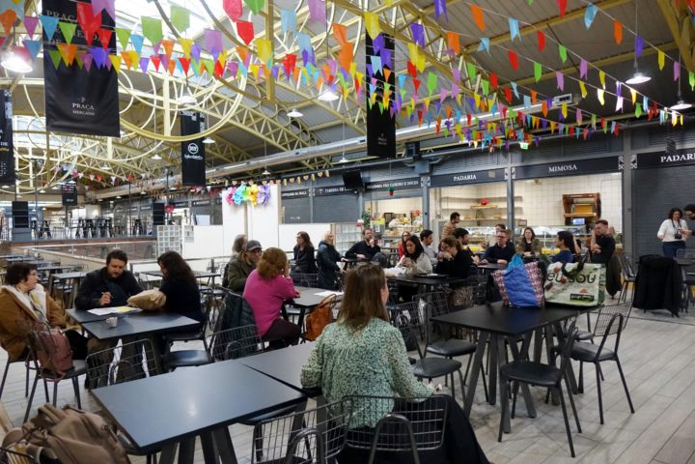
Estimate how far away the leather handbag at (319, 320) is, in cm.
378.0
